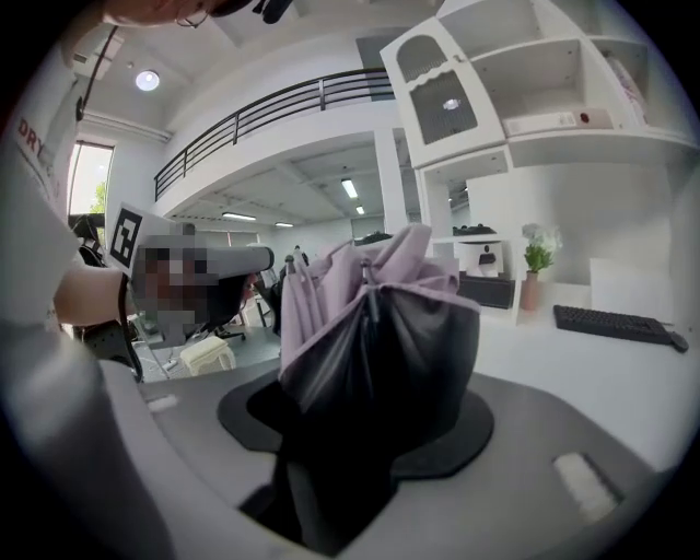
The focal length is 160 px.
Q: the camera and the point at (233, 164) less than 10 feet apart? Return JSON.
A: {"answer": true}
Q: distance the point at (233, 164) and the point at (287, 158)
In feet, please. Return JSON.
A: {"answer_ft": 2.8}
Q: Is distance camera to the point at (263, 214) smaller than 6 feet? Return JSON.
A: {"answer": false}
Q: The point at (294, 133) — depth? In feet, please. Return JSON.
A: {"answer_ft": 5.3}
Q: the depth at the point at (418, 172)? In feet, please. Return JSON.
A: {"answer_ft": 1.6}
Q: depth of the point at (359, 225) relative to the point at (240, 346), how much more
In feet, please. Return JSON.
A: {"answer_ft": 10.0}
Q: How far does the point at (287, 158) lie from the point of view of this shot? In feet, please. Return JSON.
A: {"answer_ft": 6.2}
